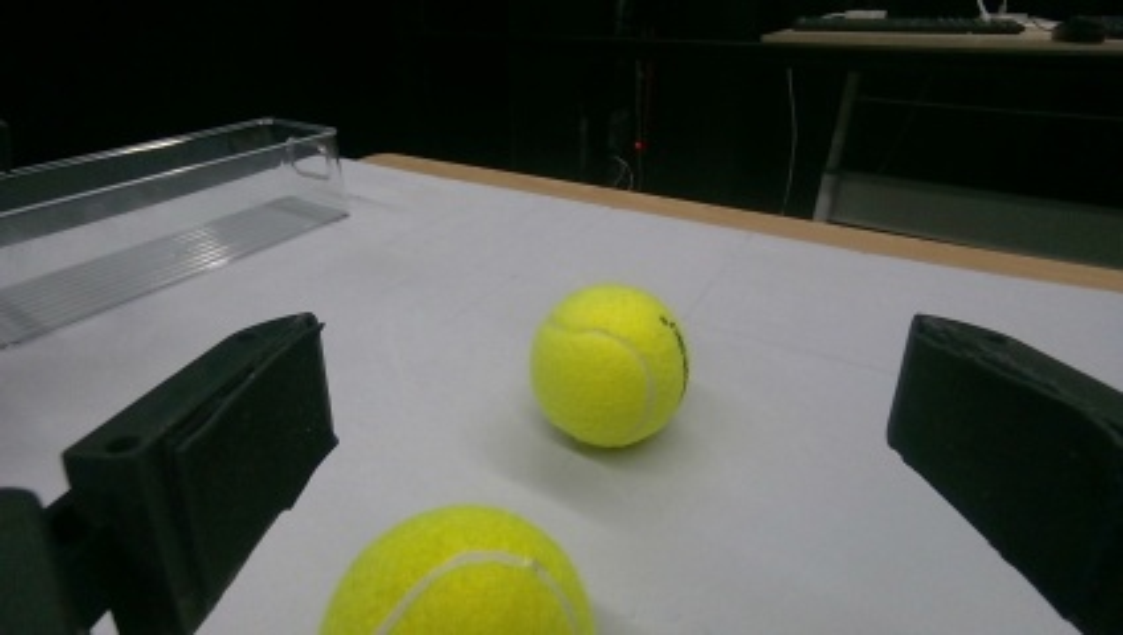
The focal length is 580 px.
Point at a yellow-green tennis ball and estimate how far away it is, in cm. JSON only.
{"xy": [464, 572], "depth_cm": 12.1}
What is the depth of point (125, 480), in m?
0.055
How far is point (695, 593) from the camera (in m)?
0.186
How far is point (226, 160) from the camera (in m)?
0.395
